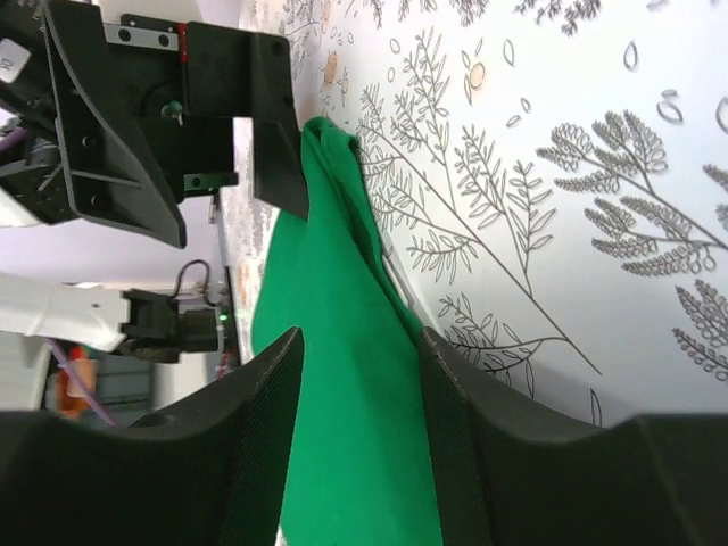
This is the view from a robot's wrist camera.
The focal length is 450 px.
- What's the depth to the spot at [633, 117]? Use cm.
= 9.1
- From the camera, how far is the spot at [71, 171]? Use cm.
= 21.9
- Depth of the spot at [465, 375] from the viewer? Use cm.
= 9.9
